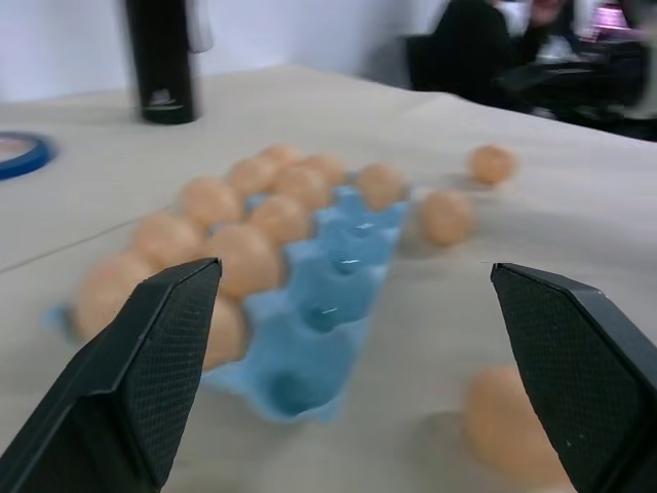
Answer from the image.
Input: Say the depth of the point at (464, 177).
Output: 0.434 meters
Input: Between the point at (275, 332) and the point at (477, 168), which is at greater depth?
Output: the point at (477, 168)
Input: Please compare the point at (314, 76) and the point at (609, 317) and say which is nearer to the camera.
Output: the point at (609, 317)
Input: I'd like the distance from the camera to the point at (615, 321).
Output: 0.068 meters
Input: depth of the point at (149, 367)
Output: 0.065 meters
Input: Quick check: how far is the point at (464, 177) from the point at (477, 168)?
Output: 0.027 meters
